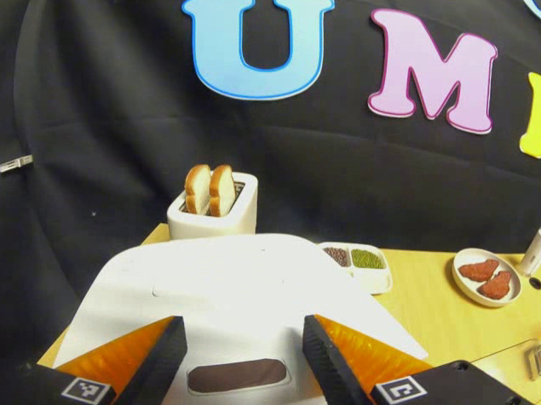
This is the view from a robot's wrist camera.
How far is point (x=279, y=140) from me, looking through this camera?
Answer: 567 mm.
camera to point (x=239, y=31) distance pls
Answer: 453 mm.
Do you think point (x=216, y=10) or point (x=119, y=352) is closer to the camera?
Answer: Point (x=119, y=352).
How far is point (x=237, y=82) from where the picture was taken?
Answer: 510 mm.
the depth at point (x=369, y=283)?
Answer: 501 mm.
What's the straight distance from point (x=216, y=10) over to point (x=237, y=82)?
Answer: 199 mm.
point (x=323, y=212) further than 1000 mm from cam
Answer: No.
